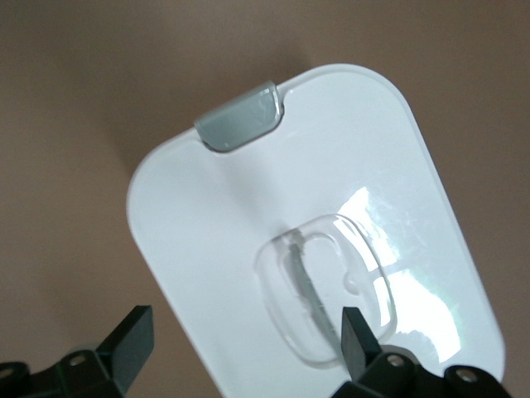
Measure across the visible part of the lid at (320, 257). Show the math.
Physical size: about 23.5 cm
Edges: (176, 316), (449, 205)
Apparent size = sqrt((449 - 176)^2 + (316 - 205)^2) = 295 px
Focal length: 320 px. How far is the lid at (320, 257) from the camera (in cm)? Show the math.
Depth = focal length * physical size / apparent size = 320 * 23.5 / 295 = 25.5 cm
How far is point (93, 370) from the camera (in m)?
0.099
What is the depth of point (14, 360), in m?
0.428
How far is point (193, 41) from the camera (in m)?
0.369
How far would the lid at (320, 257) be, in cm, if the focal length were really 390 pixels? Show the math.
Depth = focal length * physical size / apparent size = 390 * 23.5 / 295 = 31.1 cm
